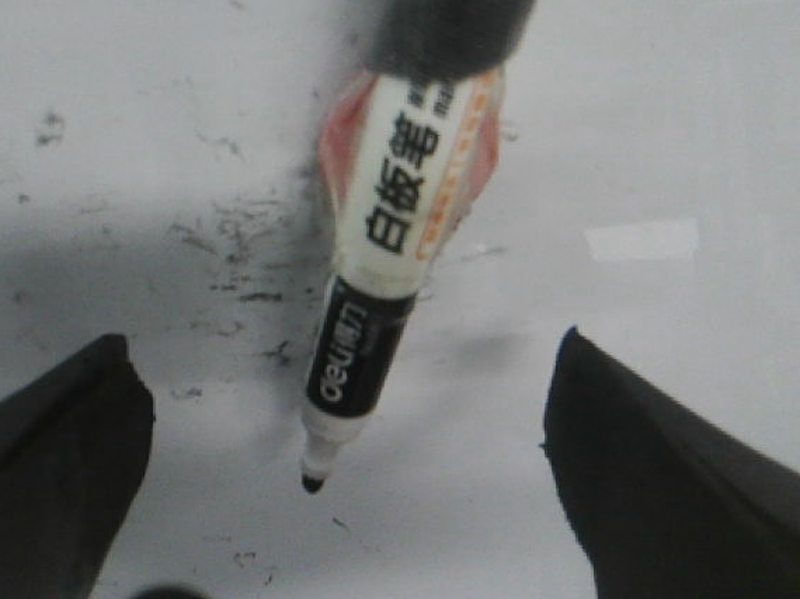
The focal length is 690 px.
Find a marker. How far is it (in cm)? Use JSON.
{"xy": [409, 143], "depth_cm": 9.3}
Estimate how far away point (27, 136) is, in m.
0.119
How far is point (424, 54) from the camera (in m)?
0.088
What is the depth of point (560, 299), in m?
0.142
